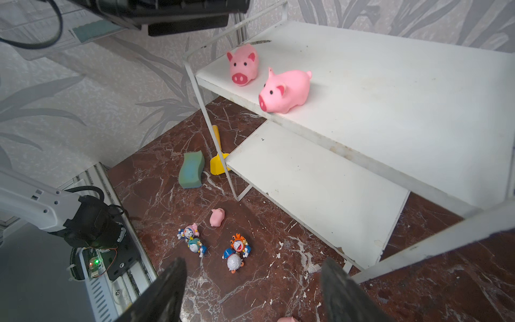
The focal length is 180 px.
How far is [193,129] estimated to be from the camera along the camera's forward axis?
702mm

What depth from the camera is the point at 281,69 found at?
216 millimetres

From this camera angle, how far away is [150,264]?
43.2 centimetres

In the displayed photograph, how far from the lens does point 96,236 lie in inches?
15.61

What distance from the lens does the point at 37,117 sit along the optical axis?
1.655 feet

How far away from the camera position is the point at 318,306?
1.137 feet

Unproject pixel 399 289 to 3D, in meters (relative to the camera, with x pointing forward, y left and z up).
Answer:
(0.347, -0.286, -0.228)

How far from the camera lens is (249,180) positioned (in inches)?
13.32

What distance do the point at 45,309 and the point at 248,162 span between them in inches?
21.54

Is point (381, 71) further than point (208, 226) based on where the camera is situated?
No

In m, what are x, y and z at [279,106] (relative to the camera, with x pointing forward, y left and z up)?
(0.158, -0.025, 0.045)

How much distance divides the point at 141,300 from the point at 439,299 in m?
0.505

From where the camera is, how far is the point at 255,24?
736 mm

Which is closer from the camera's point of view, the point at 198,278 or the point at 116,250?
the point at 198,278

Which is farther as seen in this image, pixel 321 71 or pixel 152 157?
pixel 152 157

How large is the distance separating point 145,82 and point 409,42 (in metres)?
0.721

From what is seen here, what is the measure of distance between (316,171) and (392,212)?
0.122 metres
